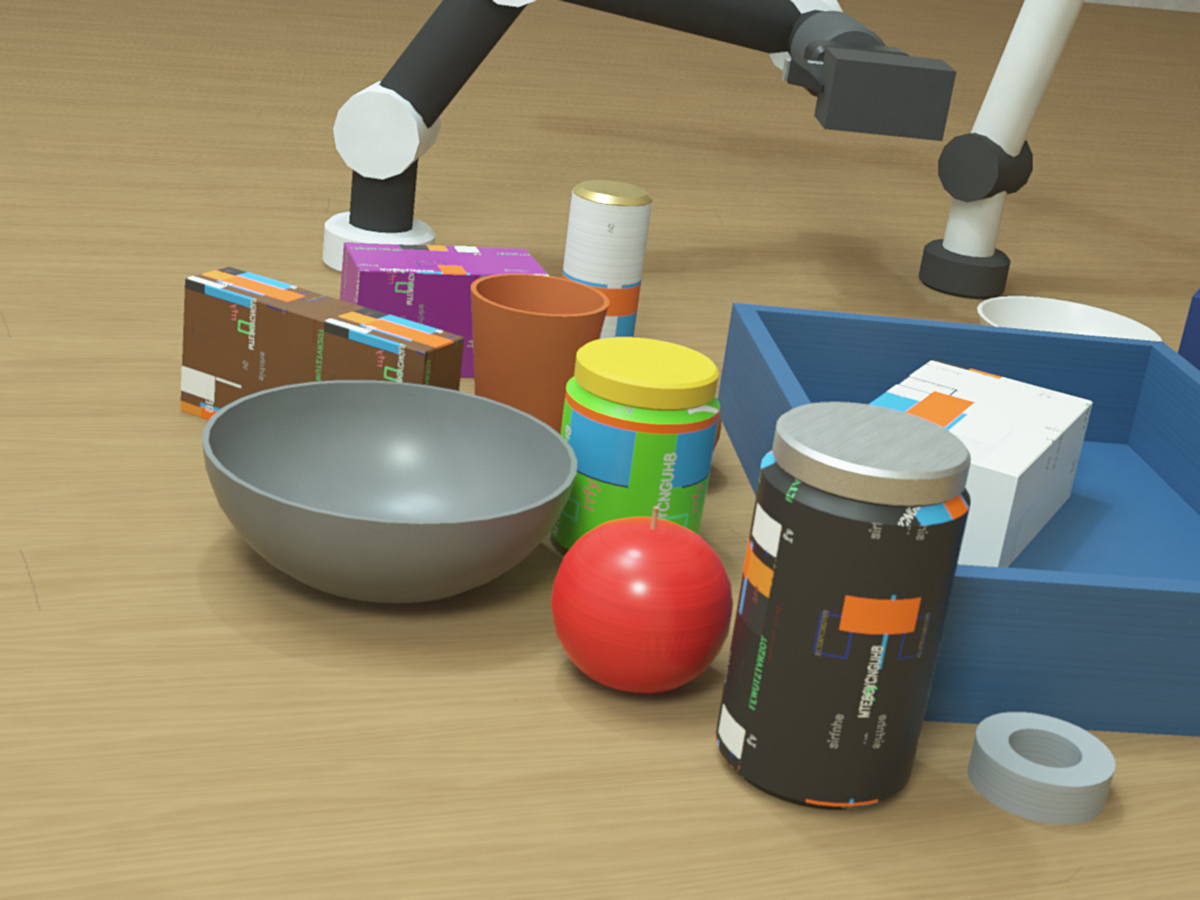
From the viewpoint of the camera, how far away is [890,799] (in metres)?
0.735

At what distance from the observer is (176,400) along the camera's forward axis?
3.474 ft

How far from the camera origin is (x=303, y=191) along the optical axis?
1573 millimetres

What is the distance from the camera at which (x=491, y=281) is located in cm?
105.0

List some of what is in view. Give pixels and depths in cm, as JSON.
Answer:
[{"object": "block", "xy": [885, 94], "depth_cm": 125.2}, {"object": "jar", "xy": [638, 434], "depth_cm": 87.6}]

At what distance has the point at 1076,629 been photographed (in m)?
0.791

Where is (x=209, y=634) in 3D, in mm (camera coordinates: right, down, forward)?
(-179, 85, 794)

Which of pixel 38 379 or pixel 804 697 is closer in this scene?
pixel 804 697

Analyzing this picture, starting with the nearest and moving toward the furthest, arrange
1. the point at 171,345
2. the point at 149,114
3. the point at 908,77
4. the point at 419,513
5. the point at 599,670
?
the point at 599,670 → the point at 419,513 → the point at 171,345 → the point at 908,77 → the point at 149,114

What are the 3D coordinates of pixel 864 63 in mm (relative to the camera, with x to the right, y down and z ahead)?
(190, -277, 1241)

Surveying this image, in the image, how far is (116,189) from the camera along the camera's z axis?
4.921 ft

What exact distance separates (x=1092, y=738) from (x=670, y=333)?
1.994 ft

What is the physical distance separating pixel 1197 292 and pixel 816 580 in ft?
2.154

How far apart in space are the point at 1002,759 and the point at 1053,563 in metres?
0.268

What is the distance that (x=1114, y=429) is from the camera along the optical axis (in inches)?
46.71

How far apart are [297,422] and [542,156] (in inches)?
38.12

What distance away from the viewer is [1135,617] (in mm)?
791

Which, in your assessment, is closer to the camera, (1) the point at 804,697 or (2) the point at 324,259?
(1) the point at 804,697
